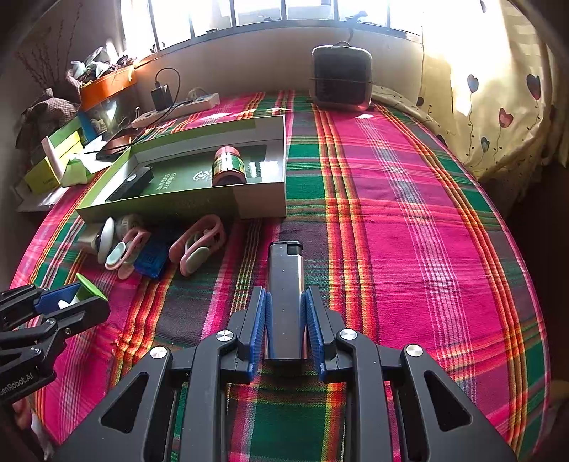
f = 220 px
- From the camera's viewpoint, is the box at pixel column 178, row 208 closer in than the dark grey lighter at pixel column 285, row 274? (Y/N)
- N.
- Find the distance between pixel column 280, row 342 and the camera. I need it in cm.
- Depth: 10.6 centimetres.
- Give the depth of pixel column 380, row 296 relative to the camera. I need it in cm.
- Its depth is about 12.8 centimetres.
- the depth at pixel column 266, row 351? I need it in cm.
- I'd say 10.5 centimetres.
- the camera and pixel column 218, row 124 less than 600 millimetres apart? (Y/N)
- Y.
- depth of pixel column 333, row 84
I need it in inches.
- Close to 12.7 inches.
